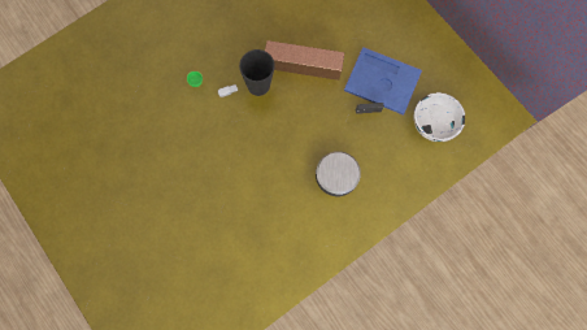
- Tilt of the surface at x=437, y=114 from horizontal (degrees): 0
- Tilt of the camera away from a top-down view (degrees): 14
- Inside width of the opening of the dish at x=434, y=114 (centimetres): 9
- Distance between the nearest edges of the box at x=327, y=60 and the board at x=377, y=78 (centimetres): 2
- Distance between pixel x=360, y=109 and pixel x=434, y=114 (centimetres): 15
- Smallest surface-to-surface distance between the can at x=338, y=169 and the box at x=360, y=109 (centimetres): 9
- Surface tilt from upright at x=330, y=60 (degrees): 90
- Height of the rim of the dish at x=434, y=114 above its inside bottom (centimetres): 3
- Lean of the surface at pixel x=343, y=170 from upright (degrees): 90
